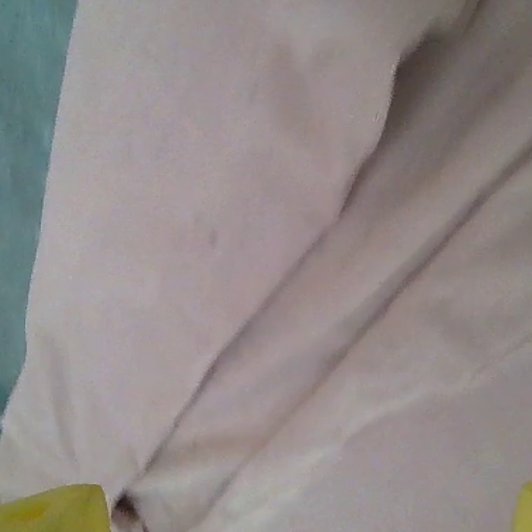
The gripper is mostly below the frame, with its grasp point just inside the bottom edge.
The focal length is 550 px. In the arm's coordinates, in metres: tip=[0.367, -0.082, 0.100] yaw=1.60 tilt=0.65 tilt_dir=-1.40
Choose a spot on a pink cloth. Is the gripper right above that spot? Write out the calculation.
Pink cloth: at (415, 321)
Spot straight below the gripper: (492, 307)
Offset right in the image ≈ -0.021 m
Offset up in the image ≈ -0.012 m
Image right, in the arm's axes = (cos(yaw), sin(yaw)) = (cos(1.60), sin(1.60)) = (-0.029, 1.000)
Image up, in the arm's axes = (-sin(yaw), cos(yaw)) = (-1.000, -0.029)
Move = offset right × image right + offset up × image up = -0.021 × (-0.029, 1.000) + (-0.012) × (-1.000, -0.029) = (0.013, -0.021) m
New position = tip + move = (0.367, -0.082) + (0.013, -0.021) = (0.380, -0.103) m
Length of the move = √(0.013² + (-0.021)²) = 0.025 m
Lined up (within 0.02 m)? 0.025 ≥ 0.02, so no
